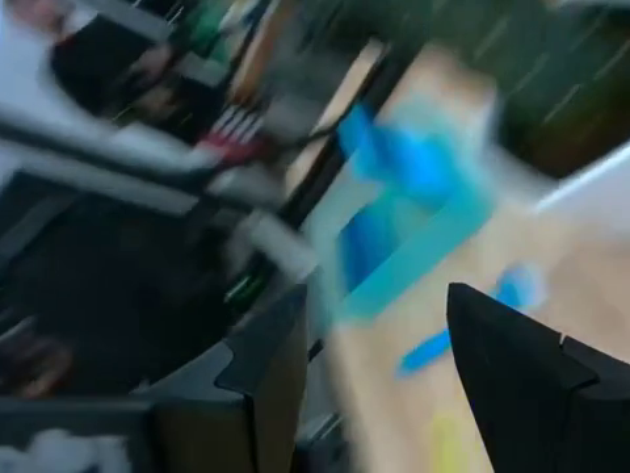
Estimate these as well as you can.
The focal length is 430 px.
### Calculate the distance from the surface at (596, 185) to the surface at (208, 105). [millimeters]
1901

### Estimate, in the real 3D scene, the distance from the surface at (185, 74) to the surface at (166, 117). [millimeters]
211

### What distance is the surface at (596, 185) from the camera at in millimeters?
212

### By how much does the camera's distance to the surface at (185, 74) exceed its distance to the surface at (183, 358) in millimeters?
1022

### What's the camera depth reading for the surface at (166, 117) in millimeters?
1891

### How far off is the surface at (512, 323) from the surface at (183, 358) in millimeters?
889

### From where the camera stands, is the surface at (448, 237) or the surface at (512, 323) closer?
surface at (512, 323)

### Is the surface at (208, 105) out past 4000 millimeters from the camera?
No

